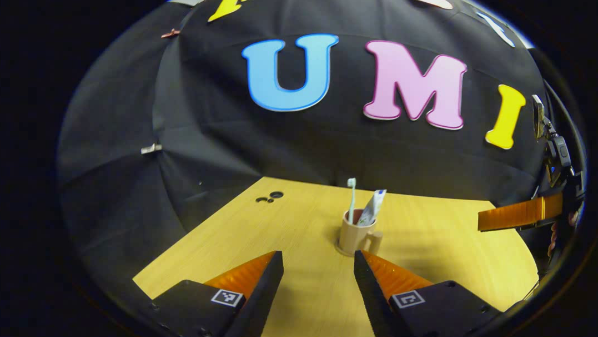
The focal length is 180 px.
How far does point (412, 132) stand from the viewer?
472 millimetres

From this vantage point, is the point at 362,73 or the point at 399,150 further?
the point at 399,150

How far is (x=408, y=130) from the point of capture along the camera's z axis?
47.6 centimetres

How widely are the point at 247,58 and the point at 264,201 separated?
1.945ft

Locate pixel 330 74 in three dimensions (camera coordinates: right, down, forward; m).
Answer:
(0.086, -0.331, 0.472)

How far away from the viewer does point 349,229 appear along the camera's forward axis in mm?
344

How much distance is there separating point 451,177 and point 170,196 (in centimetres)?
118.0

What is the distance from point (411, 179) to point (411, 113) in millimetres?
272

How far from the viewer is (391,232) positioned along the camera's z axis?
0.412 m

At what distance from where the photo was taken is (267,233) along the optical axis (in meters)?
0.453

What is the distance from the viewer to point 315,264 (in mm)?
343

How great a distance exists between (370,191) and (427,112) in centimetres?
39.9

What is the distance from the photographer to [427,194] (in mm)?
548

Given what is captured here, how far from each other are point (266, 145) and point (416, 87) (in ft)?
1.902

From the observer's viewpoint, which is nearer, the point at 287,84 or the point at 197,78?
the point at 287,84

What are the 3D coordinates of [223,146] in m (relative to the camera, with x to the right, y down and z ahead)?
(-0.323, -0.107, 0.705)

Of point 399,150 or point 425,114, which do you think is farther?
point 399,150

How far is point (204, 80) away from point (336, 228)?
2.650 feet

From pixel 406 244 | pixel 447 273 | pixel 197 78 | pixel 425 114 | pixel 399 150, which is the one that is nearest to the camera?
pixel 447 273

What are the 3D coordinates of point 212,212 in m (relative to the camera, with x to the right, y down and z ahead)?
(-0.418, 0.229, 0.760)

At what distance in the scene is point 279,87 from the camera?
0.530m

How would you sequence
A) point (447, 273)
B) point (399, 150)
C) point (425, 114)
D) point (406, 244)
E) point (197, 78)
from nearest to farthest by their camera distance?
1. point (447, 273)
2. point (406, 244)
3. point (425, 114)
4. point (399, 150)
5. point (197, 78)

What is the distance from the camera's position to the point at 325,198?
0.621 metres
